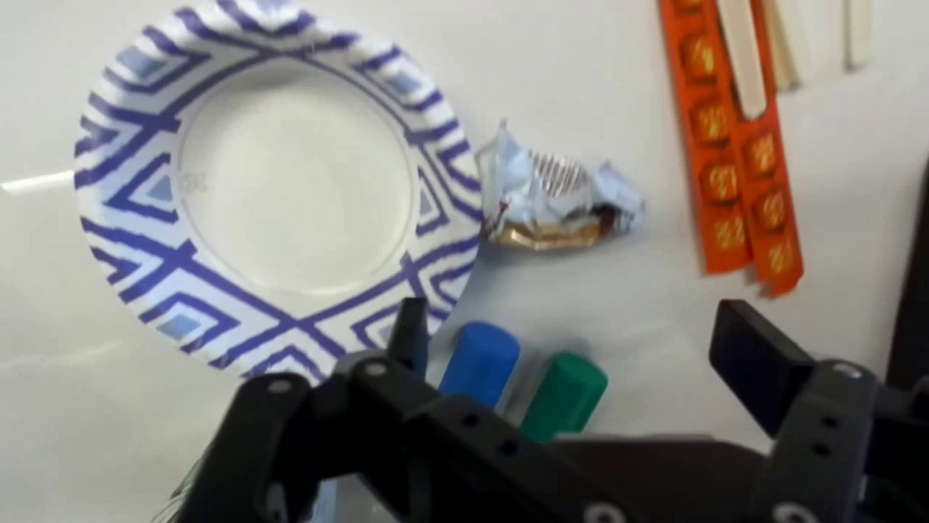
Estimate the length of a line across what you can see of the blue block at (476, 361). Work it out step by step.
Physical size ≈ 2.8 cm
Opposite edges: (453, 353), (510, 374)
Size in the image = √((510 − 453)² + (374 − 353)²) = 61 px
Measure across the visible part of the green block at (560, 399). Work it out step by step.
Physical size ≈ 2.8 cm
Opposite edges: (538, 389), (591, 414)
Size in the image = √((591 − 538)² + (414 − 389)²) = 59 px
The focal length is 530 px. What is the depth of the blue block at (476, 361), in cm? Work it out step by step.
Depth = focal length × physical size / size in the image = 530 × 2.8 / 61 = 24.3 cm
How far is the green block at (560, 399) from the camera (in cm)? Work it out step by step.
Depth = focal length × physical size / size in the image = 530 × 2.8 / 59 = 25.2 cm
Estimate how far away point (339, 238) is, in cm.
24.2
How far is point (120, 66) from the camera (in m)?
0.18
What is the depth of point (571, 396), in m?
0.26
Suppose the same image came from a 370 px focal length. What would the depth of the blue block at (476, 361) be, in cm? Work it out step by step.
Depth = focal length × physical size / size in the image = 370 × 2.8 / 61 = 17.0 cm
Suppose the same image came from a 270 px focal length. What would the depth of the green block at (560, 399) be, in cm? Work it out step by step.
Depth = focal length × physical size / size in the image = 270 × 2.8 / 59 = 12.8 cm
